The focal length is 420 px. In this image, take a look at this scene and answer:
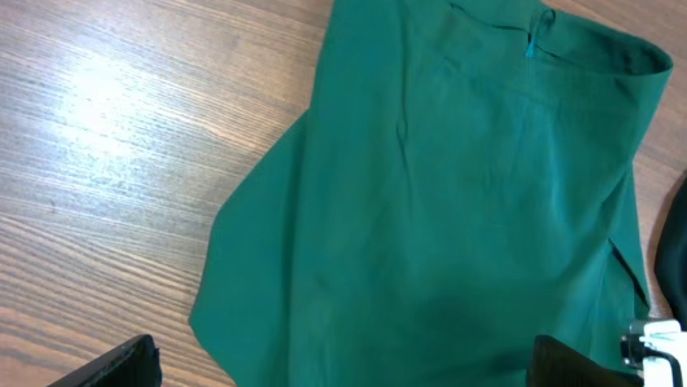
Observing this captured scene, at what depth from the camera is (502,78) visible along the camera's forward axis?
0.437 metres

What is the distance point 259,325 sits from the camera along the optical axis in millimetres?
376

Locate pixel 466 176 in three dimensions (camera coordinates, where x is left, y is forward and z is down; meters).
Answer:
(-0.124, 0.423, -0.017)

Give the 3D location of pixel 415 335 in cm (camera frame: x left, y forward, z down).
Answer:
(-7.0, 39.9, 13.7)

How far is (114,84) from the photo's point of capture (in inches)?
14.79

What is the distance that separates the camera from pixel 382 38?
1.351ft

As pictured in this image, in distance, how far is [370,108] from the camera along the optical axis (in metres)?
0.405

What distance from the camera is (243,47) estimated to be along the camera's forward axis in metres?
0.401

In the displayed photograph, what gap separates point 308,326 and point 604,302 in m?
0.325

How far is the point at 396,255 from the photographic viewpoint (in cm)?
40.0

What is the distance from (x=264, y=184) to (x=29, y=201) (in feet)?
0.648

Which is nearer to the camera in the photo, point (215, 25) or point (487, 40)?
point (215, 25)

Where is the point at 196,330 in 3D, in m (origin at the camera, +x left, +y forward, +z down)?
(0.131, 0.369, 0.122)

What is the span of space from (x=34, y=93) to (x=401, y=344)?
0.397m

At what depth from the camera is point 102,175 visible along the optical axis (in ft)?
1.207

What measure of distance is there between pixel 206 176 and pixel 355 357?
8.57 inches

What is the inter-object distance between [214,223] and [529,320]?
327mm

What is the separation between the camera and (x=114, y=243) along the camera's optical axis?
365 millimetres

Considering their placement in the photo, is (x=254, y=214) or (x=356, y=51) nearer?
(x=254, y=214)

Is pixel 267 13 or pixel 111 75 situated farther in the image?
pixel 267 13

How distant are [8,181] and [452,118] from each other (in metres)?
0.404
